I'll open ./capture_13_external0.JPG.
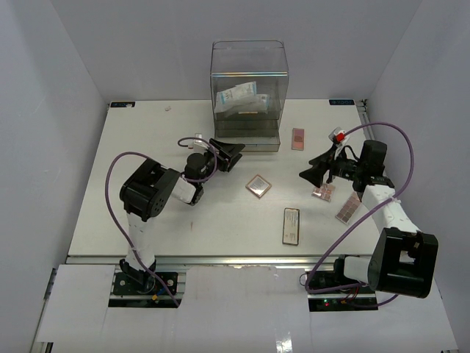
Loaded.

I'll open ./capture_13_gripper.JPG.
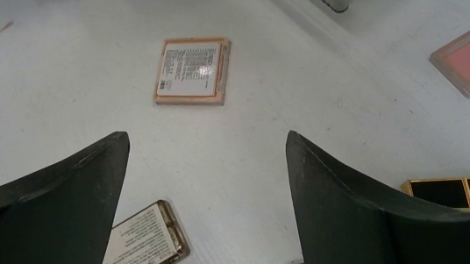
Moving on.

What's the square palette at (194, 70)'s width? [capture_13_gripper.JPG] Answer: approx. 7.0 cm
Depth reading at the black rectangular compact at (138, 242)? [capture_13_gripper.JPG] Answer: approx. 28.9 cm
